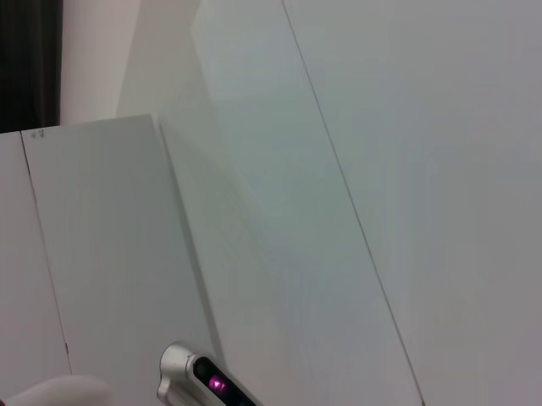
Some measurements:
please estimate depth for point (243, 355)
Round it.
1.15 m
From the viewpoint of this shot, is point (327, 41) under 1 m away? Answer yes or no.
yes
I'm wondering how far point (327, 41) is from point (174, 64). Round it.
0.61 m
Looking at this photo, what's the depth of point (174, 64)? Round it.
1.19 m
